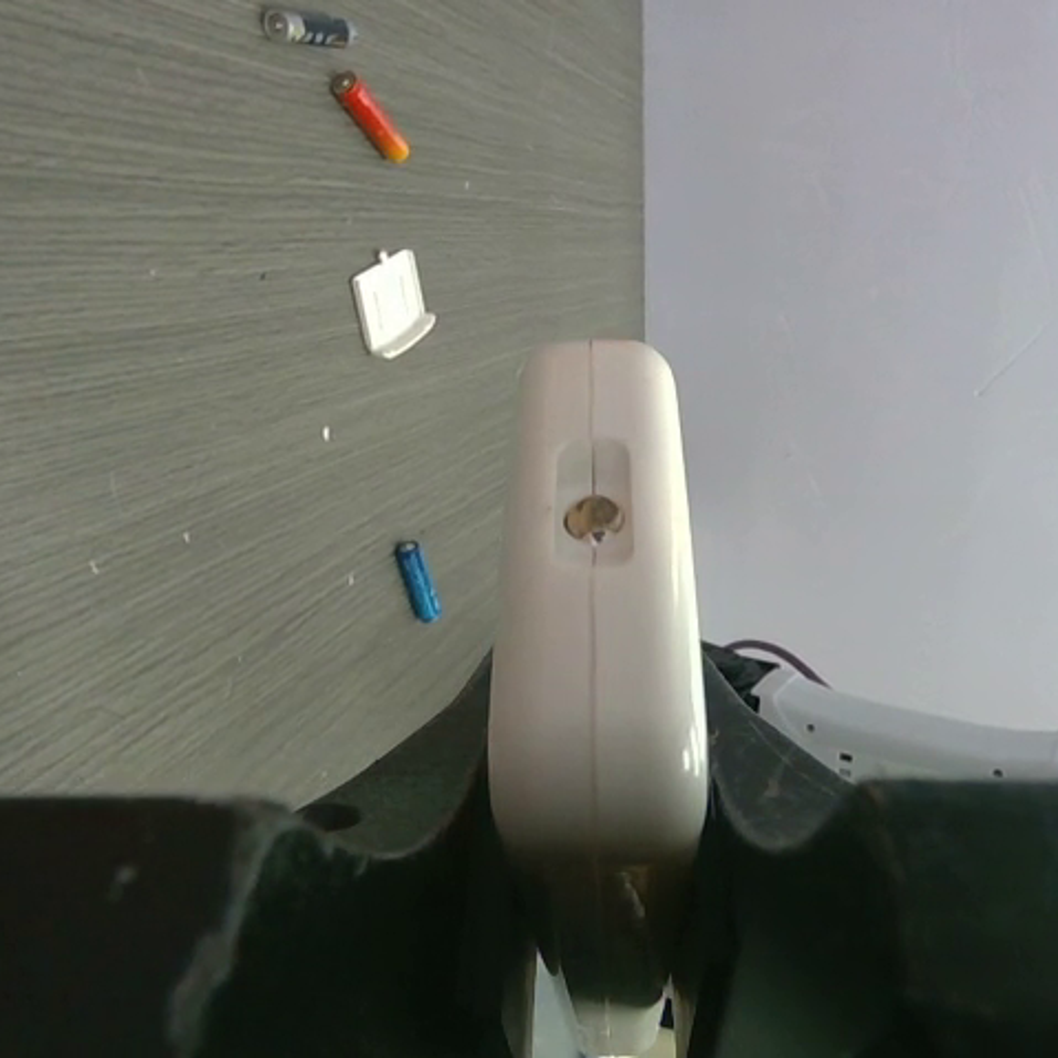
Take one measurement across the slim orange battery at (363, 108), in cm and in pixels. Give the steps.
Physical size ≈ 4.1 cm
Edge pixels: (338, 76), (403, 159)
Size in the image = √((403 − 338)² + (159 − 76)²) = 105 px
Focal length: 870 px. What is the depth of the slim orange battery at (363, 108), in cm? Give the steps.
Distance from the camera = focal length × physical size / size in the image = 870 × 4.1 / 105 = 34.0 cm
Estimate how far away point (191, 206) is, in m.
0.26
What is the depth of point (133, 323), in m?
0.24
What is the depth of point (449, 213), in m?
0.42
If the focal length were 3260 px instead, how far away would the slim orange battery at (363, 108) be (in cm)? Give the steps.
Distance from the camera = focal length × physical size / size in the image = 3260 × 4.1 / 105 = 127.3 cm
